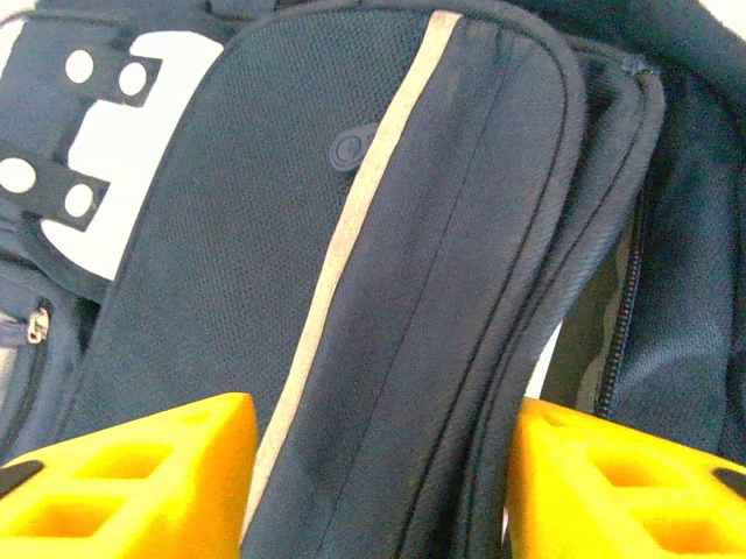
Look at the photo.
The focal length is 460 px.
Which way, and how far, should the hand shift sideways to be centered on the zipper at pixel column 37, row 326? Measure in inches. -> left 6.1 inches
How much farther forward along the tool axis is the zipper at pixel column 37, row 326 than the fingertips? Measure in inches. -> 3.8 inches
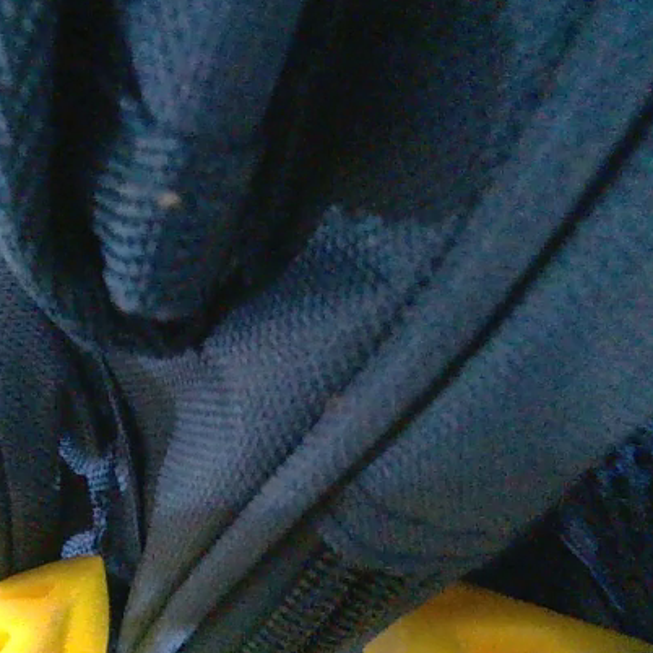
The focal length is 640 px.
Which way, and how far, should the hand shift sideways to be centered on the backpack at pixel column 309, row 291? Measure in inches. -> right 0.3 inches
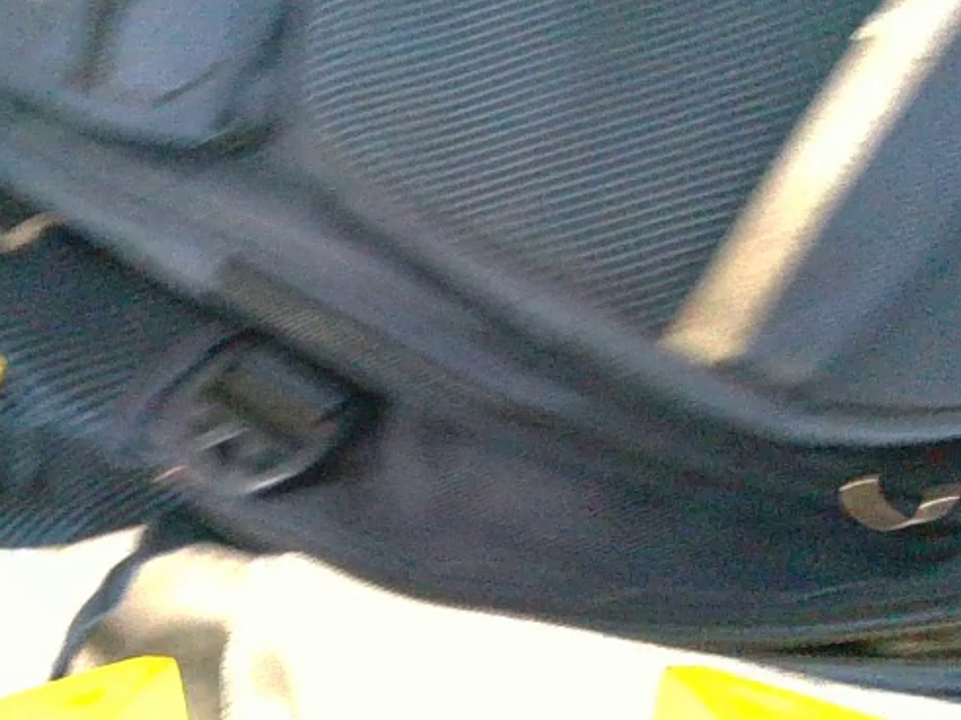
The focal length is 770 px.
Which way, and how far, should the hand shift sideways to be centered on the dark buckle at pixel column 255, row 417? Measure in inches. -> left 1.4 inches
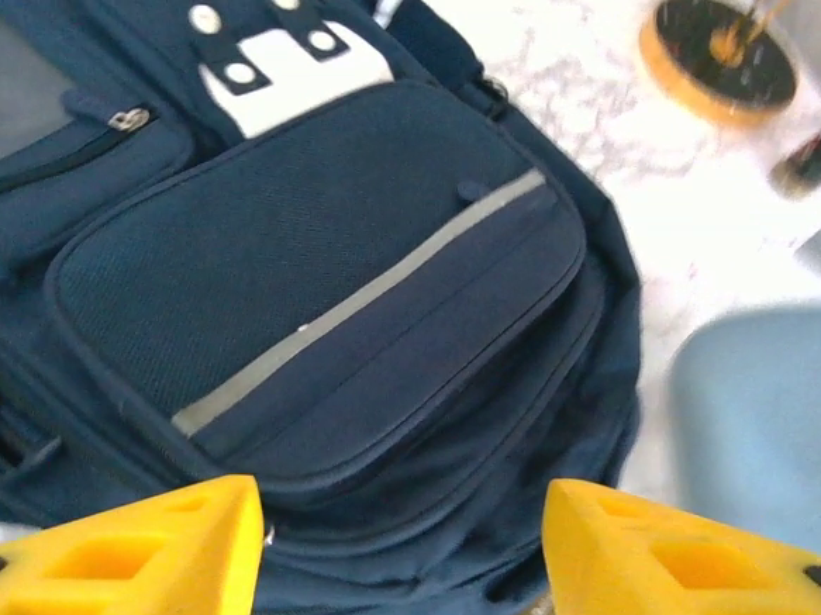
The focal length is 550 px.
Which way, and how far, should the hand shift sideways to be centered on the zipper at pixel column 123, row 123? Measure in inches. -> left 5.6 inches
